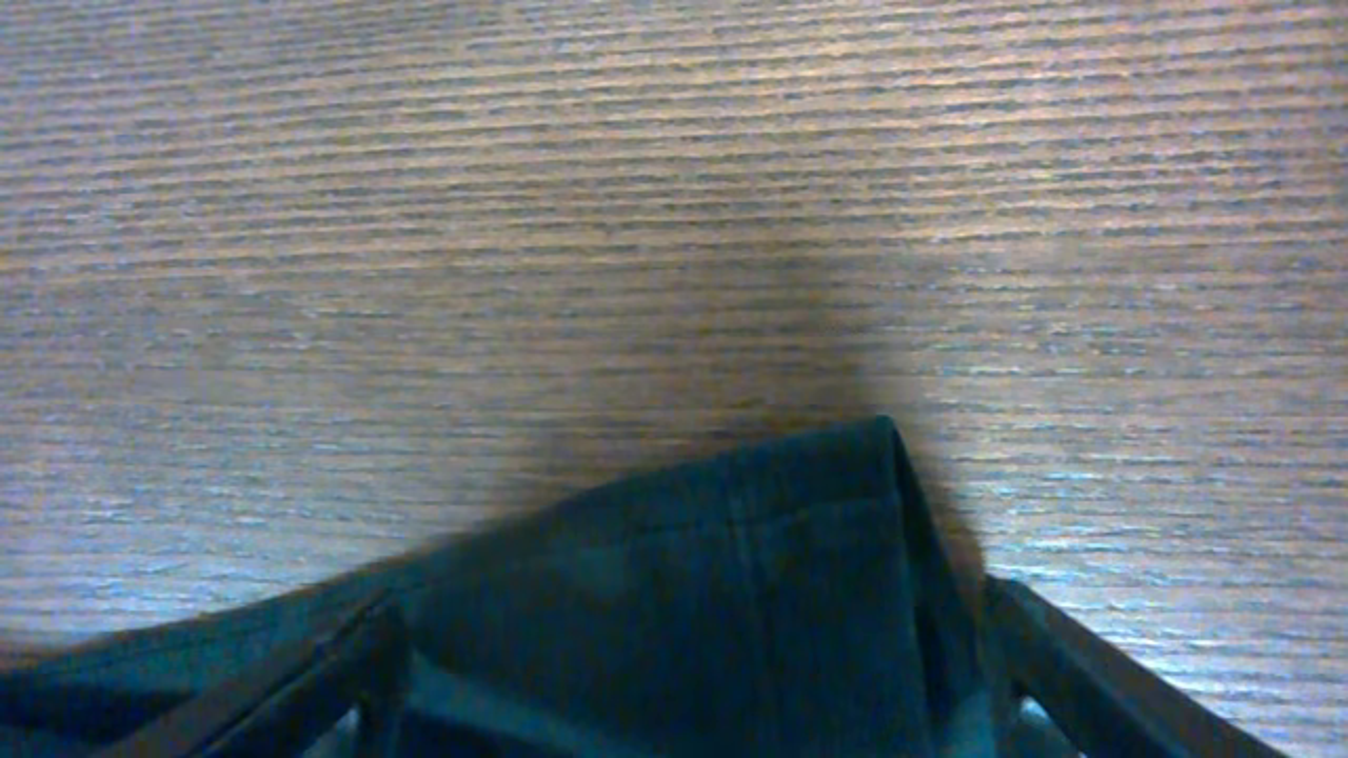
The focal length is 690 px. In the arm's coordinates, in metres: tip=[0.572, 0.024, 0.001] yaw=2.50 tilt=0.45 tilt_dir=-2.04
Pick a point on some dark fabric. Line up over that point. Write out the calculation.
Dark fabric: at (712, 613)
Where the gripper would land: (670, 610)
Gap right in the image ~ 0.006 m
Gap up in the image ~ 0.000 m
Image right, in the arm's axes = (cos(yaw), sin(yaw)) = (cos(2.50), sin(2.50)) = (-0.801, 0.598)
Image up, in the arm's axes = (-sin(yaw), cos(yaw)) = (-0.598, -0.801)
Move = gap right * image right + gap up * image up = 0.006 * (-0.801, 0.598) + 0.000 * (-0.598, -0.801) = (-0.005, 0.004) m
Target = tip + move = (0.572, 0.024) + (-0.005, 0.004) = (0.567, 0.028) m
Length of the move = sqrt((-0.005)**2 + 0.004**2) = 0.006 m
Lined up before moving (within 0.02 m)? 0.006 < 0.02, so yes
